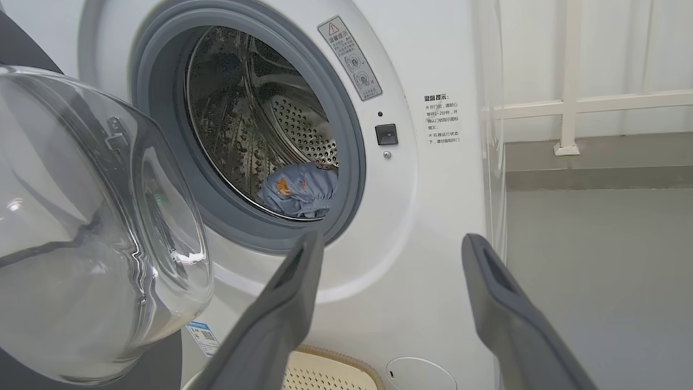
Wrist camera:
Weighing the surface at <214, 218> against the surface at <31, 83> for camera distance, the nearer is the surface at <31, 83>.
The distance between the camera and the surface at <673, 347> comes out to 500 millimetres.
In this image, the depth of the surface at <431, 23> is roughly 270 millimetres.
